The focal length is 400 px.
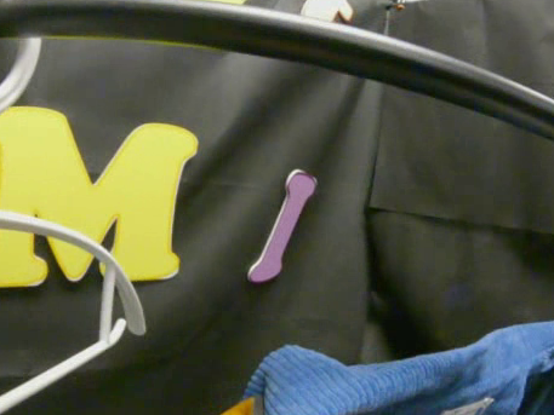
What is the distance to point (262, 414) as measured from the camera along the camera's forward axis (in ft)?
0.374

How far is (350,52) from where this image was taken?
3.86 inches

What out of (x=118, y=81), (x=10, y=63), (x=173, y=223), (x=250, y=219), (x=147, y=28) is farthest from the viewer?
(x=250, y=219)

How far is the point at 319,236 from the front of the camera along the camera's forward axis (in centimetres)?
83.4

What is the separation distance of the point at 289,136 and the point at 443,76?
64.4cm

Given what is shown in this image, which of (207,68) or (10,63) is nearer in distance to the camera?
(10,63)

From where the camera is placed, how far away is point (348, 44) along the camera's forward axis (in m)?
0.097

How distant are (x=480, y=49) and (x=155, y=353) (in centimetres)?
102.1

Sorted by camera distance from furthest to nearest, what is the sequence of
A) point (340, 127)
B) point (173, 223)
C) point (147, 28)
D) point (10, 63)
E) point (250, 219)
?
point (340, 127) → point (250, 219) → point (173, 223) → point (10, 63) → point (147, 28)

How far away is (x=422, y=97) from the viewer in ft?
2.897

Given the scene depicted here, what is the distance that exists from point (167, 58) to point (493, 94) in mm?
531

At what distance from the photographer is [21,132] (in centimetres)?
38.4

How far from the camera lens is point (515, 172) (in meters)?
0.703

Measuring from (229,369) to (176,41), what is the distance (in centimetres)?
74.9

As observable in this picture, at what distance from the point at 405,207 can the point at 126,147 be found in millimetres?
646

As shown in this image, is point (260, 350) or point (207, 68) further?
point (260, 350)

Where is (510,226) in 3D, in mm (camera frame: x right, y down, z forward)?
(484, 38, 698)

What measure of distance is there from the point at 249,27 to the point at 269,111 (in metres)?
0.617

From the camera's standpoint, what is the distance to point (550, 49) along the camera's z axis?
25.54 inches

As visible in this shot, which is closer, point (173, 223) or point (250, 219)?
point (173, 223)

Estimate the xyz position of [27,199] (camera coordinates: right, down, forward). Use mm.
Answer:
(-302, -17, 401)

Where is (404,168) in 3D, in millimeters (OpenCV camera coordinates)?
(306, -109, 896)

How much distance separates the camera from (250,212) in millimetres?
684
